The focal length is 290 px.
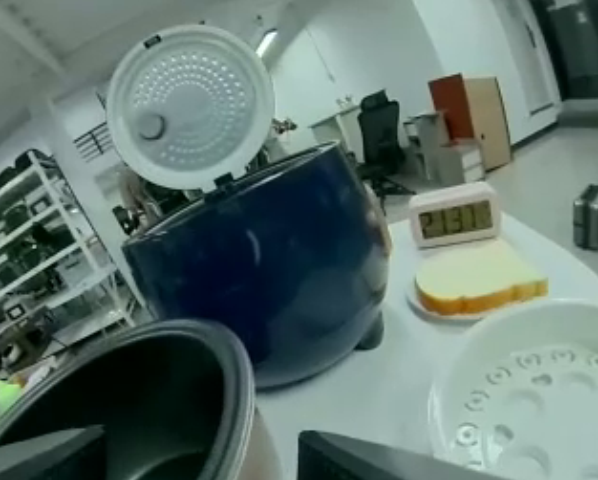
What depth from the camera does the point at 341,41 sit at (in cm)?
370.6

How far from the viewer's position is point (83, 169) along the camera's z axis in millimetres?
2504

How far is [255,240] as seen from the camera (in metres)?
0.225

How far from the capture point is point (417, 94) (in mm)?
3237

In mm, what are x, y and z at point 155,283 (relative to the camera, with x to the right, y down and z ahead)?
(-128, 38, 238)

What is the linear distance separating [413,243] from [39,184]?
132.87 inches

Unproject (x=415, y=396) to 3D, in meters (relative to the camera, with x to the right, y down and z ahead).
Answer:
(0.110, 0.131, 0.240)

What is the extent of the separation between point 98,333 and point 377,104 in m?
3.798

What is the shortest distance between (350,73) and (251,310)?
440.0 centimetres

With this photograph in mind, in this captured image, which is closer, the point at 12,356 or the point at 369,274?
the point at 369,274

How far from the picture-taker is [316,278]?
24.5cm

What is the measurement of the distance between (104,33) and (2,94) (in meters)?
1.261

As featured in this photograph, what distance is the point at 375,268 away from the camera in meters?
0.284

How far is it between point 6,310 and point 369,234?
3630 millimetres

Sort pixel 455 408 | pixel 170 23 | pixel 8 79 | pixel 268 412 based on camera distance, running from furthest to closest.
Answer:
pixel 170 23 > pixel 8 79 > pixel 268 412 > pixel 455 408

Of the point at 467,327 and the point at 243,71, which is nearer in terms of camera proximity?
the point at 467,327

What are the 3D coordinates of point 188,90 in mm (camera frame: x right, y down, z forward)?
(-162, -247, 431)

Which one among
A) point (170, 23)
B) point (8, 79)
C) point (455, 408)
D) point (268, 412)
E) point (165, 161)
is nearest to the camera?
point (455, 408)

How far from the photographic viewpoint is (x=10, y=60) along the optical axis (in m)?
1.624

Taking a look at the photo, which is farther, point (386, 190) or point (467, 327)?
point (386, 190)

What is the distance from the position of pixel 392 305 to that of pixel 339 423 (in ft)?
0.596

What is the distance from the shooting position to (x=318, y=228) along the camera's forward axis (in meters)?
0.244

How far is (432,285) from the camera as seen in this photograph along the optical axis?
341mm
